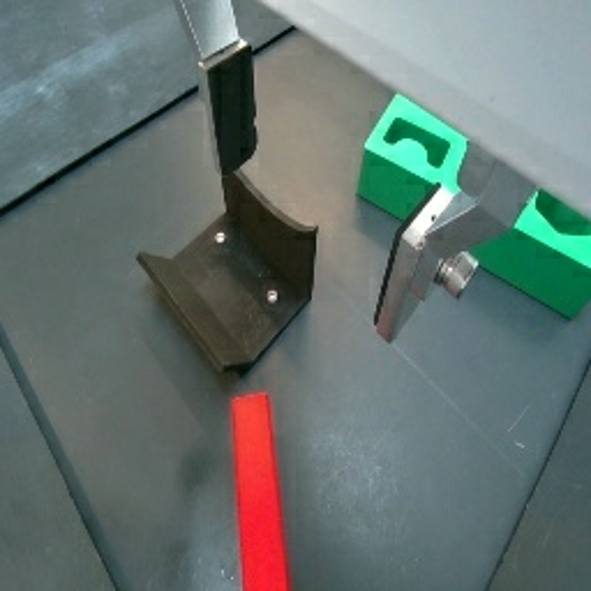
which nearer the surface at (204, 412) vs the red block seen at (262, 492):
The red block seen at (262, 492).
